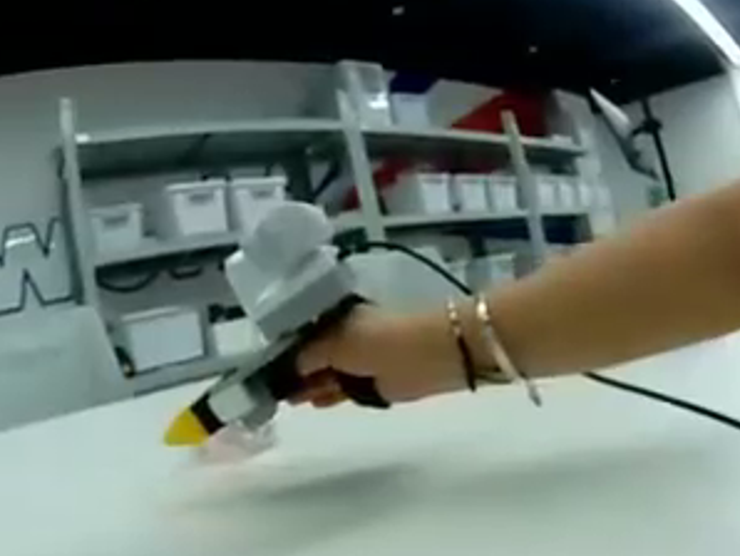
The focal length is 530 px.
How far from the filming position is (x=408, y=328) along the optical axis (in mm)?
328

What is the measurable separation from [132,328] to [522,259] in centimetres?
276.6

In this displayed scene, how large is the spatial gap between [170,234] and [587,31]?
380.1 cm

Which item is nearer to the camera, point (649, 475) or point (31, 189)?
point (649, 475)

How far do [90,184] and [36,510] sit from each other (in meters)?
2.60

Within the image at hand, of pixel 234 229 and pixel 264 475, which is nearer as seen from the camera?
pixel 264 475

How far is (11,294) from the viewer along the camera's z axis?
229.0 cm

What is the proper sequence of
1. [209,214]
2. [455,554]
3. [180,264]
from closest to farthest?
[455,554]
[209,214]
[180,264]

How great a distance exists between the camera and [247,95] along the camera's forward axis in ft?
11.13

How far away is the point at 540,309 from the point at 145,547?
28.4 centimetres

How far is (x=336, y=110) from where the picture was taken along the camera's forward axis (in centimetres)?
324.5

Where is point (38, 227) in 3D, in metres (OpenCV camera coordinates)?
(-1.767, -0.339, 2.449)

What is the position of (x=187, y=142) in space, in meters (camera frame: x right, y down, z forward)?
(-0.907, -0.721, 2.541)

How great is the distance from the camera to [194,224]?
7.597 ft

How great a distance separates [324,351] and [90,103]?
3103 mm

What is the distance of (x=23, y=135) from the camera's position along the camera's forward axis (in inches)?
96.89

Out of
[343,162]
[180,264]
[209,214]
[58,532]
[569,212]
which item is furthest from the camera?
[569,212]

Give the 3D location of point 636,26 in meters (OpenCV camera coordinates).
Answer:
(2.413, -2.281, 3.844)

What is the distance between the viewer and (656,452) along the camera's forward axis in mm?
289

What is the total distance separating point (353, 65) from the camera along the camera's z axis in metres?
3.12

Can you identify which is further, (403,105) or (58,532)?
(403,105)

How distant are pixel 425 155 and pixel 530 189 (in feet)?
2.72

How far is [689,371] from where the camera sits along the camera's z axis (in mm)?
457
